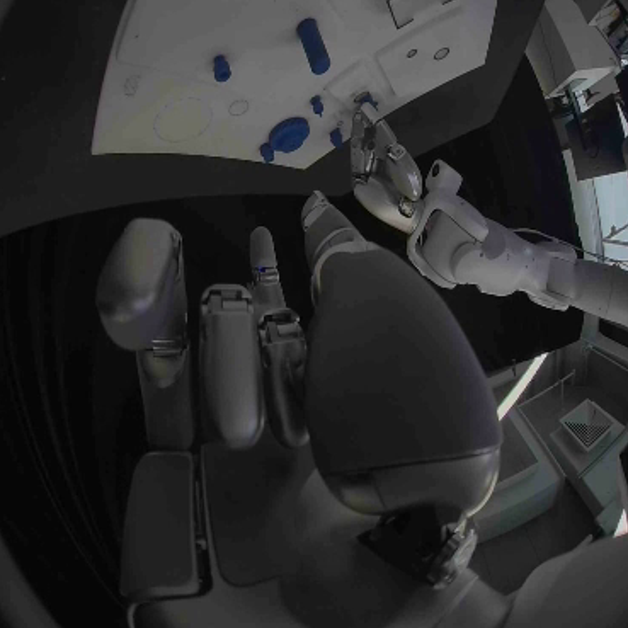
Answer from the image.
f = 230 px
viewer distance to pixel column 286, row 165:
0.402 m
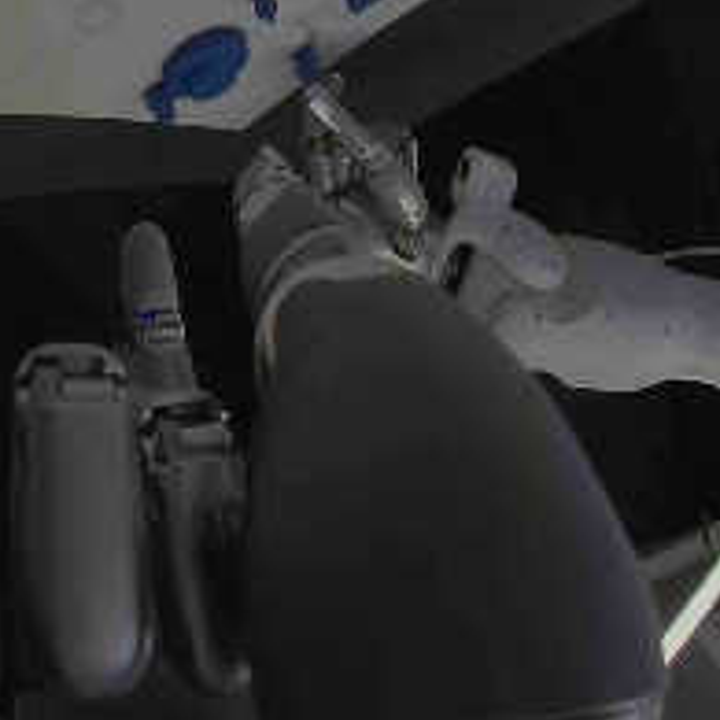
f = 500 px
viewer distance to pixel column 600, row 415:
1.182 m
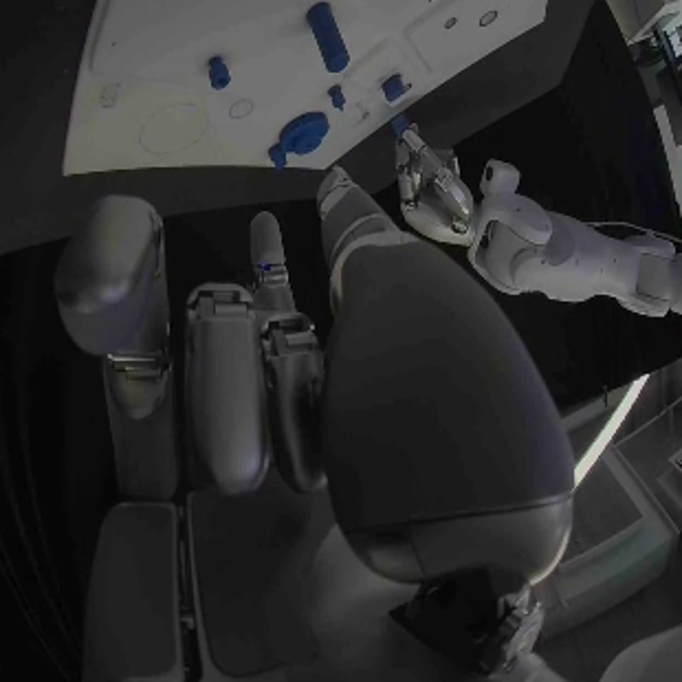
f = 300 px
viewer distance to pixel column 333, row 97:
0.256 m
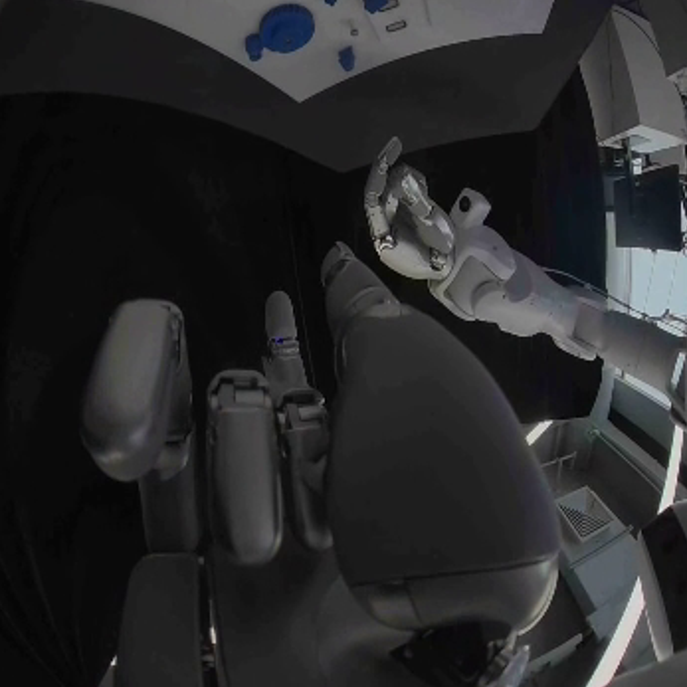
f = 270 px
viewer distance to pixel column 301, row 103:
0.390 m
